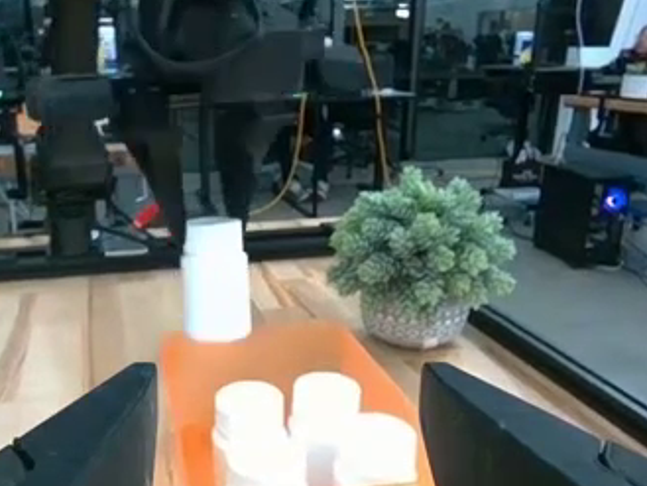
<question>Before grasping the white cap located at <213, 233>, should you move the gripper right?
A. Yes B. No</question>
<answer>B.</answer>
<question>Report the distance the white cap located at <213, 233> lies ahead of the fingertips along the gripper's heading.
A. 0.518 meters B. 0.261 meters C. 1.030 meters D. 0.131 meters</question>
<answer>B.</answer>
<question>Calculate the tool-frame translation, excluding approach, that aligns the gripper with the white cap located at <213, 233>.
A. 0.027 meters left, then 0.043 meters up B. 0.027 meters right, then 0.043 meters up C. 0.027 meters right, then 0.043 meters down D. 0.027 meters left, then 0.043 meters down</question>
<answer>D.</answer>
